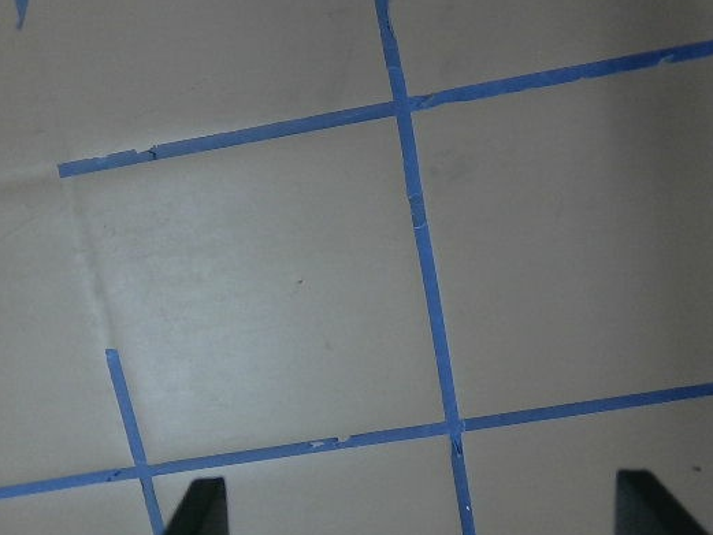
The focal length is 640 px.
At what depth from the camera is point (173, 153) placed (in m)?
0.452

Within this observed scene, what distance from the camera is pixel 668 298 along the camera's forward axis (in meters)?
0.449

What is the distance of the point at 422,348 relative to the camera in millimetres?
469

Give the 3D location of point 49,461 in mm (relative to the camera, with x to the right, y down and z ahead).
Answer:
(-242, 154, 510)

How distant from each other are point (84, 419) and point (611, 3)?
0.485 meters

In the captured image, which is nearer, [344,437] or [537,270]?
[537,270]

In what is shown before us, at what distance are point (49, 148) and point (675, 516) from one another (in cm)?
45.7

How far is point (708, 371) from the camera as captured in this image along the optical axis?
0.458 m

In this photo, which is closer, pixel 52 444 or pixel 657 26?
pixel 657 26

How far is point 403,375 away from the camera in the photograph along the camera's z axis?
1.557ft

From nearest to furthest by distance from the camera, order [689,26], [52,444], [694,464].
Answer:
[689,26] < [694,464] < [52,444]

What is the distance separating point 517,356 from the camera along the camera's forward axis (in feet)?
1.527

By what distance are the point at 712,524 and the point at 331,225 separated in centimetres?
37.0

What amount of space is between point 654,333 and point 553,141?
0.157 metres

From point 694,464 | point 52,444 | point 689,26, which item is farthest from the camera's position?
point 52,444

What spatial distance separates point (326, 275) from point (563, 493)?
0.246 metres

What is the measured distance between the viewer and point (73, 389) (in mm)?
495

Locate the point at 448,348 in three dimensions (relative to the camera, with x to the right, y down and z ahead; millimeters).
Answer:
(67, 59, 468)

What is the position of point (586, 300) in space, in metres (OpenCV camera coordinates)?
(0.165, 0.024, 0.453)

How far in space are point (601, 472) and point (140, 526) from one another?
36.4cm

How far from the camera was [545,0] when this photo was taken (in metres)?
0.413

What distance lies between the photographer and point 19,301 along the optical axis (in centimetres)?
48.3

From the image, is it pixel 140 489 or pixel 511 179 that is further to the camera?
pixel 140 489
